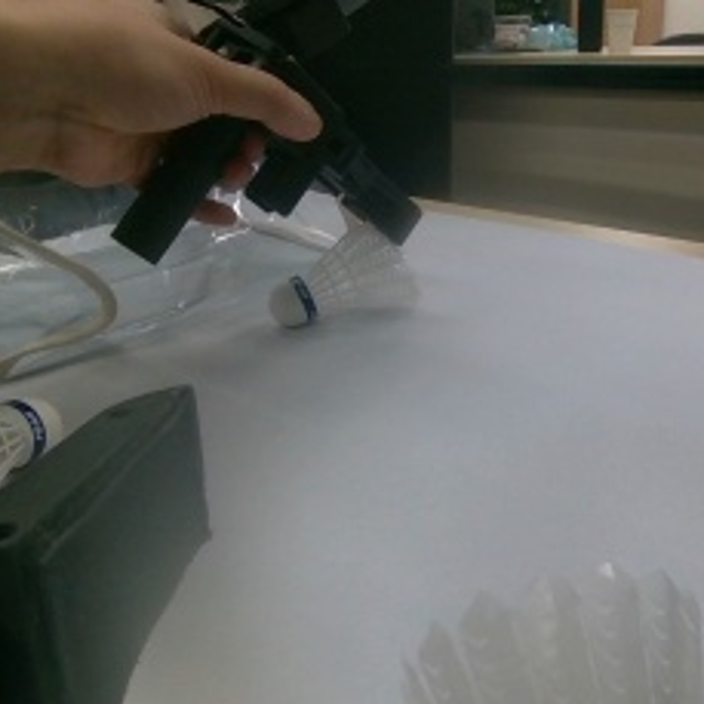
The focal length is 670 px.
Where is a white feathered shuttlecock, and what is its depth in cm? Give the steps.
Location: (570, 665)
Edge pixels: (419, 651), (699, 651)
Size in the image = 699 − 419 = 280 px
Physical size ≈ 7.2 cm
Depth = focal length × physical size / size in the image = 670 × 7.2 / 280 = 17.2 cm
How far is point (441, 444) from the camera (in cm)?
26.5
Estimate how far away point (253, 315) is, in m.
0.394
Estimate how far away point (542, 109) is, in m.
1.787
